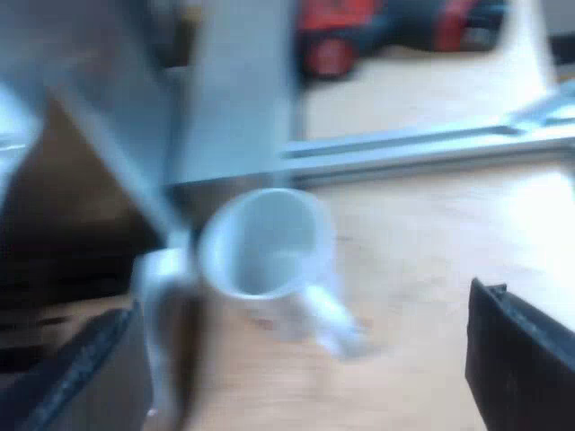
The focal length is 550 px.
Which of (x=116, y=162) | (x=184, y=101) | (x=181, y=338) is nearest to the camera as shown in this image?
(x=116, y=162)

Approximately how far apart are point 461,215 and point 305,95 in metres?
0.196

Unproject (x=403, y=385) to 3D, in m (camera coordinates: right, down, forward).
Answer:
(0.076, 0.112, 0.386)

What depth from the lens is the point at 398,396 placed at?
0.383m

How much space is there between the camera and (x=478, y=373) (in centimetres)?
10.3

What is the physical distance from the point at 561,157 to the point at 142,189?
32.6 centimetres

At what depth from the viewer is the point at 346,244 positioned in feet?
1.473

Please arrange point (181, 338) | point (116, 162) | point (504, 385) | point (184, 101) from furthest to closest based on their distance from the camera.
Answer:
point (184, 101) → point (181, 338) → point (116, 162) → point (504, 385)

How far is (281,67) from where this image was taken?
1.519 ft

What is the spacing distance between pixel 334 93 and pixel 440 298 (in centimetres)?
22.8

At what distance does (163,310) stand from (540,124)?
31.9cm

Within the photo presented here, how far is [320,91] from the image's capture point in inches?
21.09

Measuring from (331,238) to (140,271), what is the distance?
0.153 metres

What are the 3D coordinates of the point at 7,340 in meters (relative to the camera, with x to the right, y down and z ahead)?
(-0.209, 0.084, 0.402)

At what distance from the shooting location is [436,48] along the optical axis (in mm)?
523

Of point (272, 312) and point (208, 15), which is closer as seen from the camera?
point (272, 312)

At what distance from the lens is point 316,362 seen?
1.333 feet

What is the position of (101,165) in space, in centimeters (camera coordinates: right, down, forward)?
(-11.6, -3.6, 33.1)

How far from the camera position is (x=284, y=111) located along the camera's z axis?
46.8 centimetres

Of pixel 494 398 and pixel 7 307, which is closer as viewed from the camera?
pixel 494 398

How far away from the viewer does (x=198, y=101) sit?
452 mm

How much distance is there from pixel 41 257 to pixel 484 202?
351 mm

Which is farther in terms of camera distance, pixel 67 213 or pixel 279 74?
pixel 279 74
